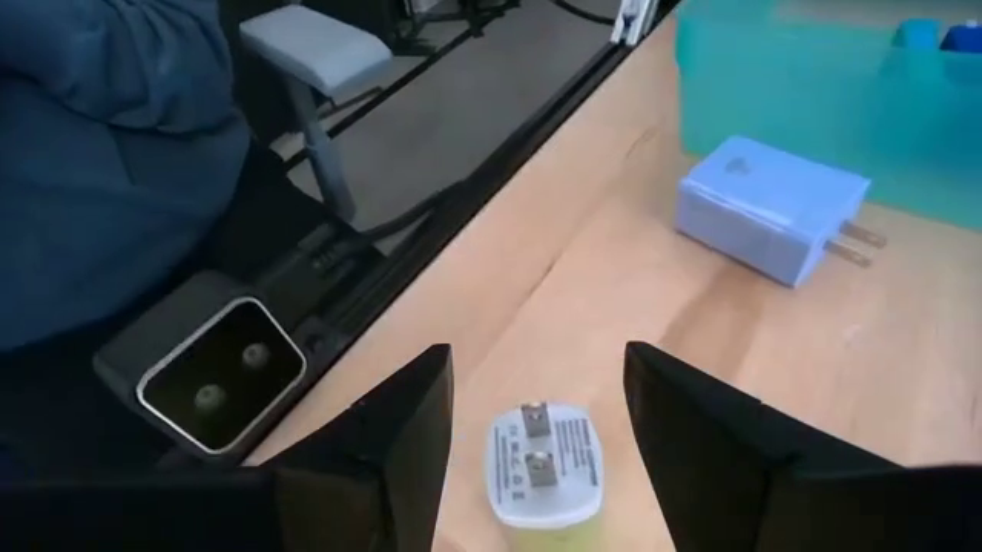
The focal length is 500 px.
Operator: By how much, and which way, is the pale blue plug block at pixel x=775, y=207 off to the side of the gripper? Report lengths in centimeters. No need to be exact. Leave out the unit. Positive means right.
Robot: 9
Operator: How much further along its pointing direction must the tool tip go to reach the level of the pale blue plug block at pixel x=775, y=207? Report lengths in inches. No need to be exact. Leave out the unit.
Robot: 4
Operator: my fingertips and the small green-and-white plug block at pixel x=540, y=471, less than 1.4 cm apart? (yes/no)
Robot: no
